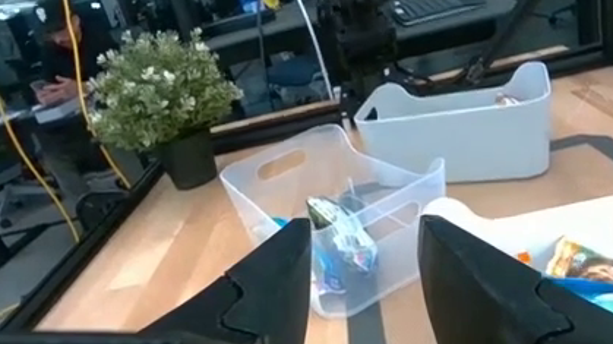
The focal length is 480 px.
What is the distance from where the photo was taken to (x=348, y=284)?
373 millimetres

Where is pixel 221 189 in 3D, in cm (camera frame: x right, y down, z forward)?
(-11.7, 2.4, 65.4)

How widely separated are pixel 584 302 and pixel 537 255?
0.28 metres

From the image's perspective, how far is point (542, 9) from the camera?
2.266 feet

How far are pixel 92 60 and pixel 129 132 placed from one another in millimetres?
2444

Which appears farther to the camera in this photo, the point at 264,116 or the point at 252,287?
the point at 264,116

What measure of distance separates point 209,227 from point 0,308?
8.084 feet

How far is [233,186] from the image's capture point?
0.48 meters

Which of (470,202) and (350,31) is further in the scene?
(350,31)

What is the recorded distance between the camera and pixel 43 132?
6.994ft

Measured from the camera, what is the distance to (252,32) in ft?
3.60

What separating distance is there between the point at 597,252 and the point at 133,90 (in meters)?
0.52

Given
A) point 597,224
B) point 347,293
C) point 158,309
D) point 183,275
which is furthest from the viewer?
point 183,275

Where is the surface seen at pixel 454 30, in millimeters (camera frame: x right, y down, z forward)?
(317, -305, 1003)

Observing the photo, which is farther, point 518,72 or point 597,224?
point 518,72

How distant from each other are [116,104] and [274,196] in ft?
0.82

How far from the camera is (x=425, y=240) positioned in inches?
4.08

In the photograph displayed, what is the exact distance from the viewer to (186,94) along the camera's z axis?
0.60 metres

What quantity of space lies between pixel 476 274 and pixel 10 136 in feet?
8.13

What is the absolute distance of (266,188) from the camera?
1.687ft

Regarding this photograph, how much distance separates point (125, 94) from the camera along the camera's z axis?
1.961 ft

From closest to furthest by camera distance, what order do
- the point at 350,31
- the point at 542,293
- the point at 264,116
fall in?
the point at 542,293, the point at 350,31, the point at 264,116

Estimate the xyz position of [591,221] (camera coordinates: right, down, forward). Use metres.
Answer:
(0.186, 0.032, 0.307)
